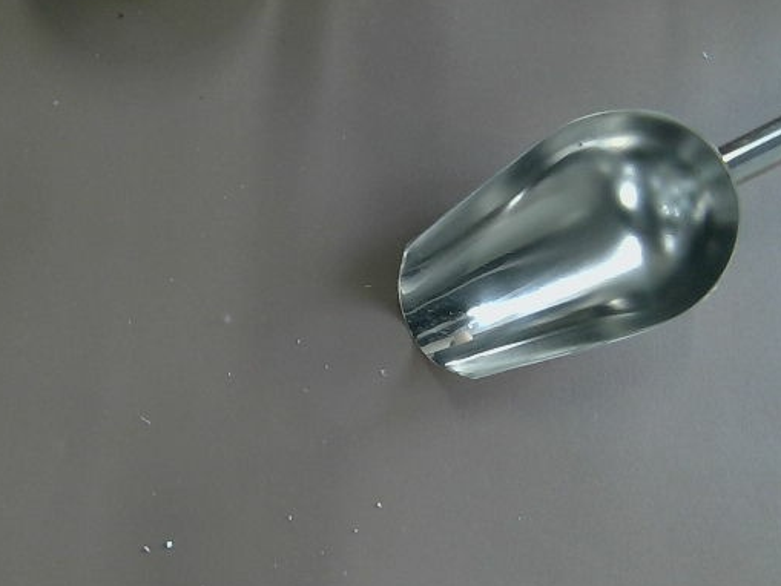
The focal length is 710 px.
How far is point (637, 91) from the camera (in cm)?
34.9
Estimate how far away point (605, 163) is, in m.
0.27
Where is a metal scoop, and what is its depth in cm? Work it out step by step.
Pixel: (606, 229)
Endpoints: (580, 119), (645, 328)
Size in pixels = √((645 - 580)² + (328 - 119)²) = 219 px
Actual size ≈ 8.8 cm
Distance from the camera = focal length · actual size / size in pixels = 710 · 8.8 / 219 = 28.5 cm
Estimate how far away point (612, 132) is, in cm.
27.7
